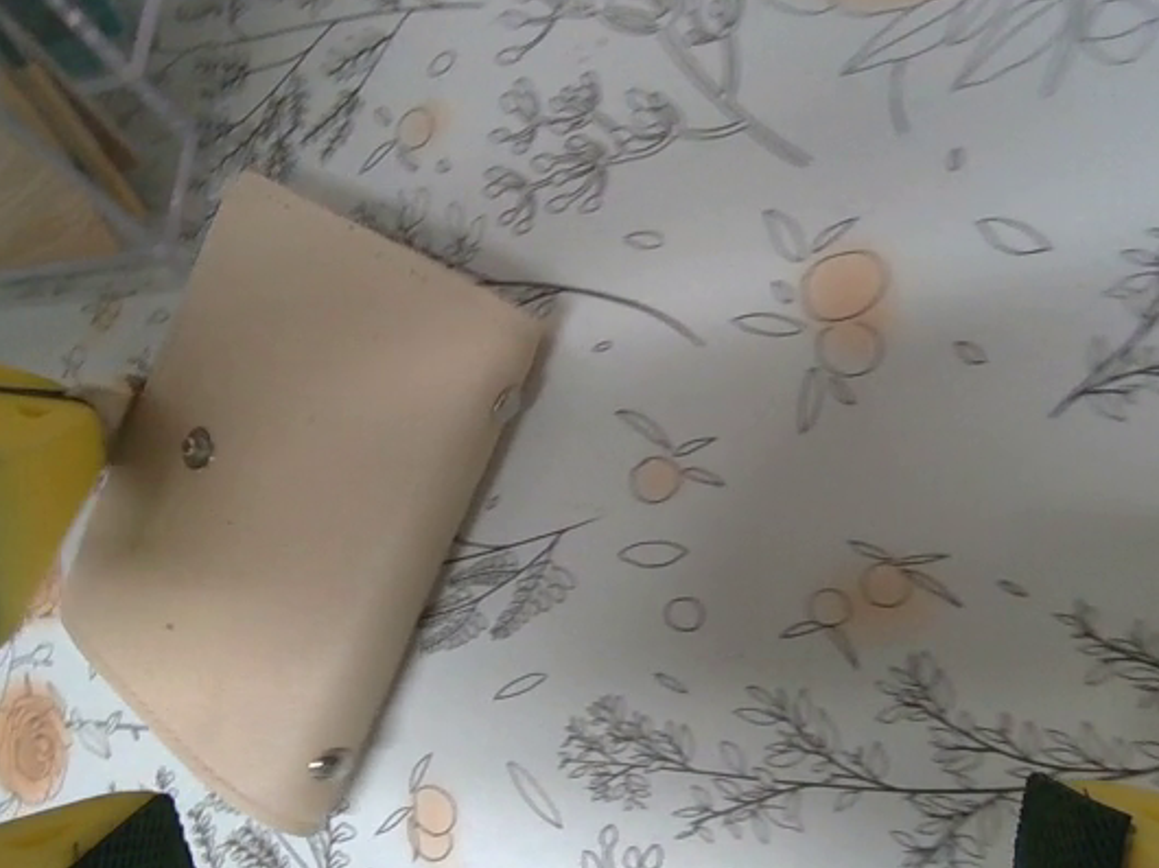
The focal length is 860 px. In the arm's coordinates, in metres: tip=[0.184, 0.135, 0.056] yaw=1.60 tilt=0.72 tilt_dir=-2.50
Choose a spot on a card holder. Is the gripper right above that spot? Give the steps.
Card holder: at (302, 523)
Where the gripper would land: (730, 759)
Error right in the picture ~ -0.075 m
Error up in the picture ~ 0.039 m
Picture right, in the arm's axes = (cos(yaw), sin(yaw)) = (cos(1.60), sin(1.60)) = (-0.029, 1.000)
Picture up, in the arm's axes = (-sin(yaw), cos(yaw)) = (-1.000, -0.029)
Move = error right * picture right + error up * picture up = -0.075 * (-0.029, 1.000) + 0.039 * (-1.000, -0.029) = (-0.037, -0.076) m
Target = tip + move = (0.184, 0.135) + (-0.037, -0.076) = (0.147, 0.059) m
Distance to move = sqrt((-0.037)**2 + (-0.076)**2) = 0.085 m
Lined up (within 0.02 m)? 0.085 >= 0.02, so no
